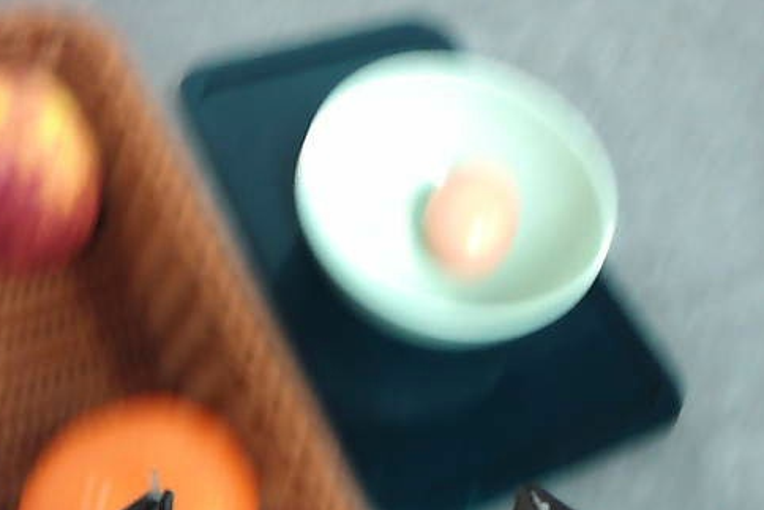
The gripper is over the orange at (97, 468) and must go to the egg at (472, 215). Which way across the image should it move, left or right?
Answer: Right.
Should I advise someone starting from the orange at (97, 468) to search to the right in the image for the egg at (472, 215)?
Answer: Yes.
